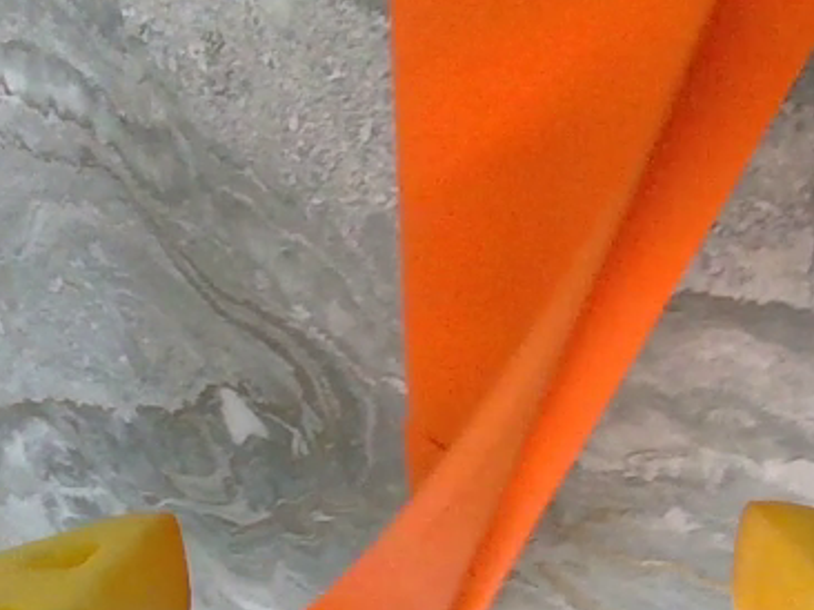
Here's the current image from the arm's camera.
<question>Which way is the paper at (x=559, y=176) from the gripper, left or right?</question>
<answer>Right</answer>
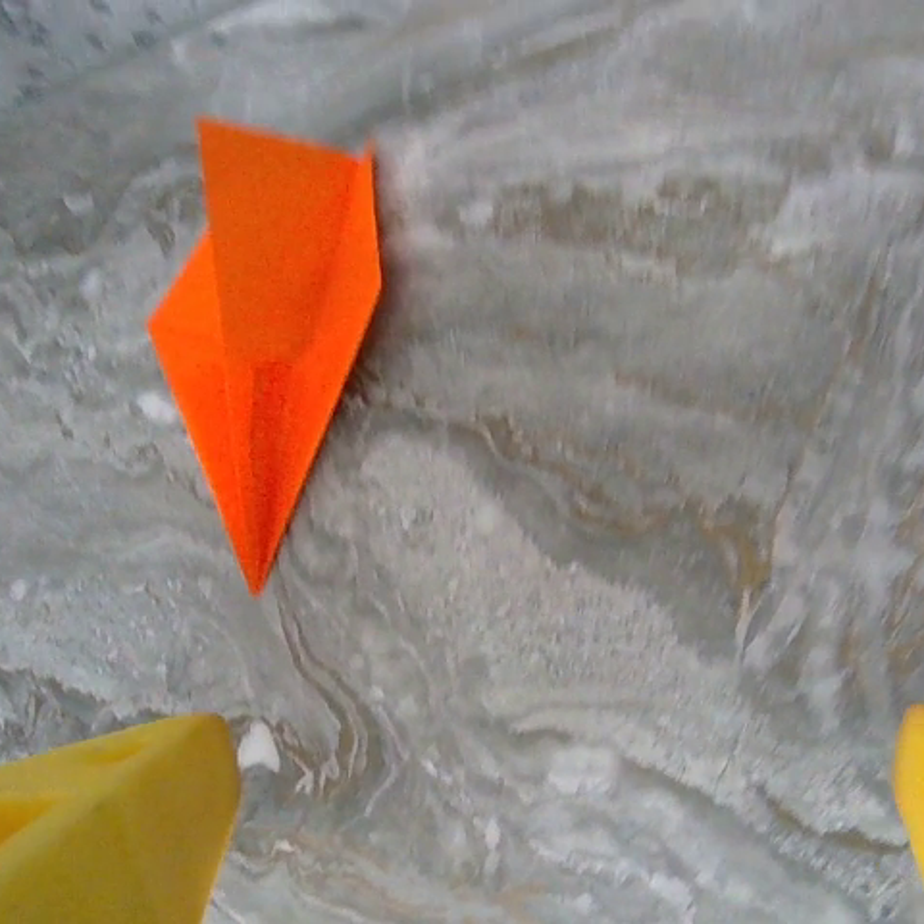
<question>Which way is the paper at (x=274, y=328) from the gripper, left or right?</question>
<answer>Left</answer>
